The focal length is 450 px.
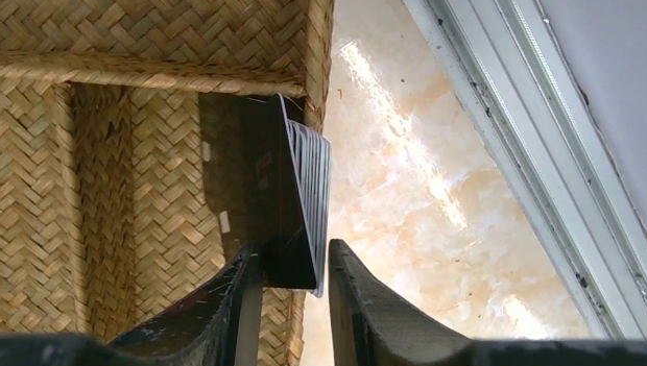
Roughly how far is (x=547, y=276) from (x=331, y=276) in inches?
6.54

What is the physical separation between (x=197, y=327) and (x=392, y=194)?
16.0 centimetres

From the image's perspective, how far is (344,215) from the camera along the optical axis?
0.746 ft

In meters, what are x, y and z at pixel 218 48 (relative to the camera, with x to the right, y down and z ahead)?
(-0.040, -0.052, 0.172)

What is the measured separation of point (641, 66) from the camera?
0.241 m

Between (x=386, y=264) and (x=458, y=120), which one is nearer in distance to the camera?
(x=458, y=120)

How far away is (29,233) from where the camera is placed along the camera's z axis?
0.680ft

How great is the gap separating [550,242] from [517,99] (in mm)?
79

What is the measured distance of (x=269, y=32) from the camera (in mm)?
172

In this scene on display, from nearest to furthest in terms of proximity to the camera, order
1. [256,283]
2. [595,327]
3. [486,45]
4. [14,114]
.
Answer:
[256,283]
[14,114]
[486,45]
[595,327]

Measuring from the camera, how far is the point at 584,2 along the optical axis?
23.4cm

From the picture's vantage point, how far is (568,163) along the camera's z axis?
260 mm

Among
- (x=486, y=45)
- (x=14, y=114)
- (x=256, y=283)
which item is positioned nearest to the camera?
(x=256, y=283)

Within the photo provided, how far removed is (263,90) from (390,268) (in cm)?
13.4

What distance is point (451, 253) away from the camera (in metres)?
0.238

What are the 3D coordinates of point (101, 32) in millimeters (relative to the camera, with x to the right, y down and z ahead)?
(-85, -58, 170)

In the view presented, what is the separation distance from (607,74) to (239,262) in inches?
9.30

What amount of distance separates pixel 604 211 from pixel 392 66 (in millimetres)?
170

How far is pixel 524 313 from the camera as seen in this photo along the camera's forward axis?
0.253 metres

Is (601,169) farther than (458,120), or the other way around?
(601,169)

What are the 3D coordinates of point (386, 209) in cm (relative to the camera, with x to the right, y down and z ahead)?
(3.1, 1.3, 22.8)

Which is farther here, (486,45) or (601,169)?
(601,169)

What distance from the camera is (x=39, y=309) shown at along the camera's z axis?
0.220m
